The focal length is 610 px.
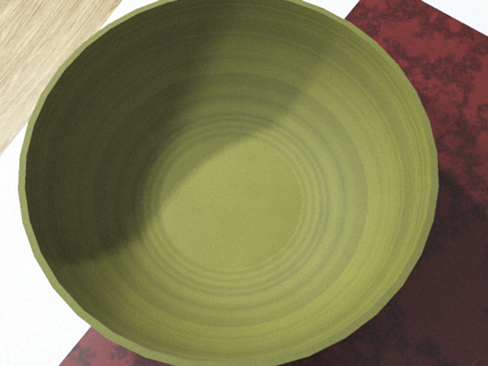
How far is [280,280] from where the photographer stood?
28.7 centimetres

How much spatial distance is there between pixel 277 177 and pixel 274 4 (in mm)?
85

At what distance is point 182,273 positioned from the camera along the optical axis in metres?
0.29

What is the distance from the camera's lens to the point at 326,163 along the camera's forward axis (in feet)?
1.01

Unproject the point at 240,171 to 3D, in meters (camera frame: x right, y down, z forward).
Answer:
(-0.002, -0.006, 0.312)

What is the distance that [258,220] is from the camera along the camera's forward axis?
11.86 inches

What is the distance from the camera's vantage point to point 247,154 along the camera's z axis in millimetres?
316

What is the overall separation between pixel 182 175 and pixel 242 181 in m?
0.03

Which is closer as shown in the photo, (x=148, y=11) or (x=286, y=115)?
(x=148, y=11)

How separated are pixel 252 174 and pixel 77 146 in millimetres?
87

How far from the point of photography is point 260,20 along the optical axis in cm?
30.1

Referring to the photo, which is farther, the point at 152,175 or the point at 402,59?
the point at 402,59

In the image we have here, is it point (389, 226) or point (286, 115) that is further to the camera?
point (286, 115)

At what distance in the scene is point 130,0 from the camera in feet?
1.18

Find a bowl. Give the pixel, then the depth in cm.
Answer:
(228,181), 31.0 cm

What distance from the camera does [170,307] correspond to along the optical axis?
0.27m

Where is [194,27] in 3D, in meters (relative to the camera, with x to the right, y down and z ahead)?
(-0.024, -0.077, 0.303)

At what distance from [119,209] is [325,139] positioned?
0.11 meters
